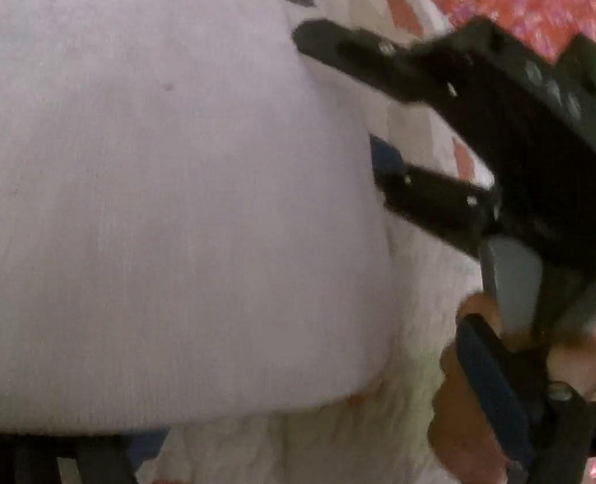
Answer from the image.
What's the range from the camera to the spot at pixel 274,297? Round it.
I'd say 11 cm.

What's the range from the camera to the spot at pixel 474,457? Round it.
I'd say 11 cm.

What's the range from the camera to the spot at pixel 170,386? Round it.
I'd say 8 cm.

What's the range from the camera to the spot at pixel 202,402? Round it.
I'd say 8 cm.

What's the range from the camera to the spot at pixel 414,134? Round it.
I'd say 27 cm.

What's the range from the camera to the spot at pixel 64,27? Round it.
I'd say 7 cm.

